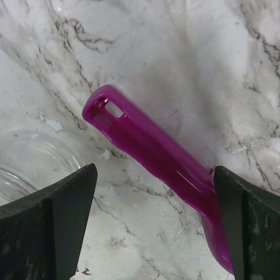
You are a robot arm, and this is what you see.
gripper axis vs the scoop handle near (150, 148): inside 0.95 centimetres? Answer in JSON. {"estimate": false}
